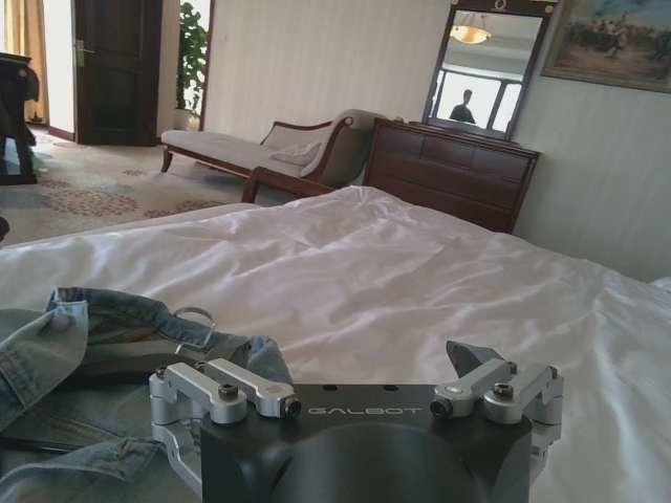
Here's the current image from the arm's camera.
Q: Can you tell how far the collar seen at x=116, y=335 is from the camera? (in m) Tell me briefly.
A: 0.47 metres or so.
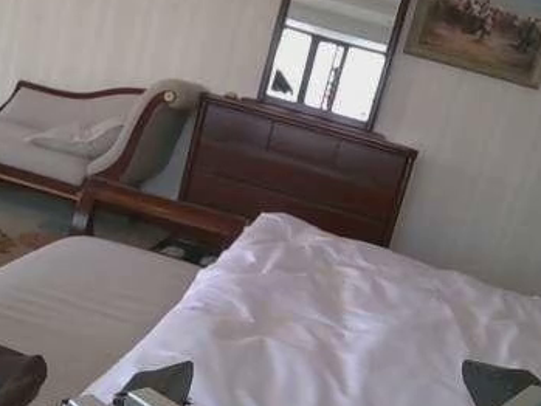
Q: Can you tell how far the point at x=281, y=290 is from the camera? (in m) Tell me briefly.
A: 1.04 metres or so.
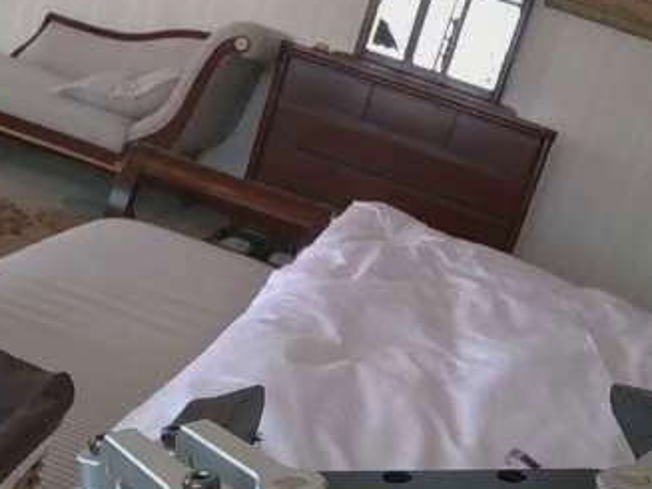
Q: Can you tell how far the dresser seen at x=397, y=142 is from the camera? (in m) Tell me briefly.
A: 3.06 metres or so.
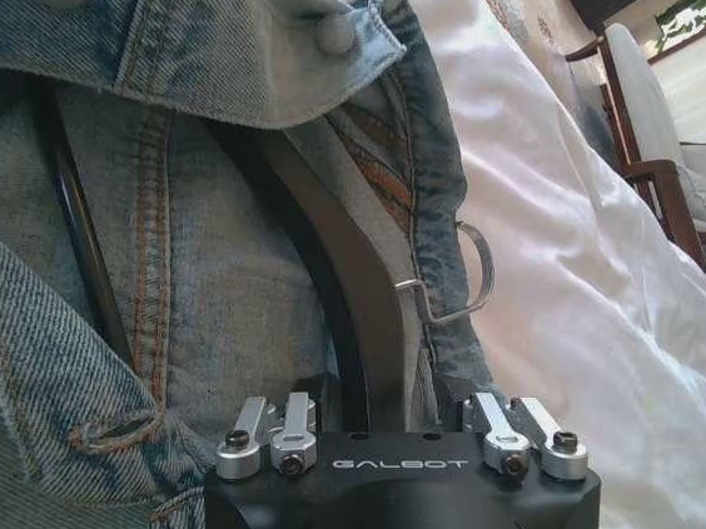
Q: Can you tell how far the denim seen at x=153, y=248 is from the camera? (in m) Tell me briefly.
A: 0.17 metres or so.
